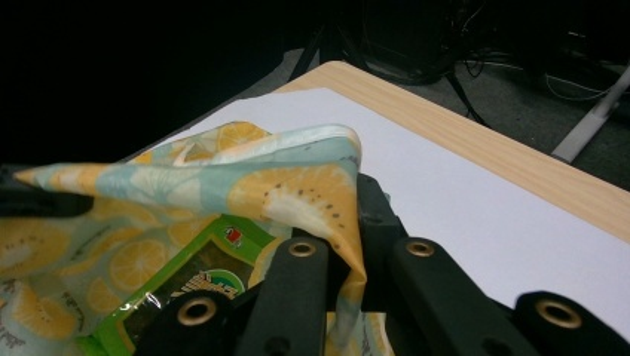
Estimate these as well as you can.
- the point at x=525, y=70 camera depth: 152 centimetres
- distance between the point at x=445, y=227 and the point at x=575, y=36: 189 centimetres
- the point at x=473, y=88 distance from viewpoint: 157 centimetres
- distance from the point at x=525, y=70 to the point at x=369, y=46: 75 centimetres
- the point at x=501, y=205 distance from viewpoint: 31 centimetres
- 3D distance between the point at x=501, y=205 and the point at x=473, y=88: 146 centimetres
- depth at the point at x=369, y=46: 161 centimetres
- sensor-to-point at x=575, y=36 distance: 158 centimetres
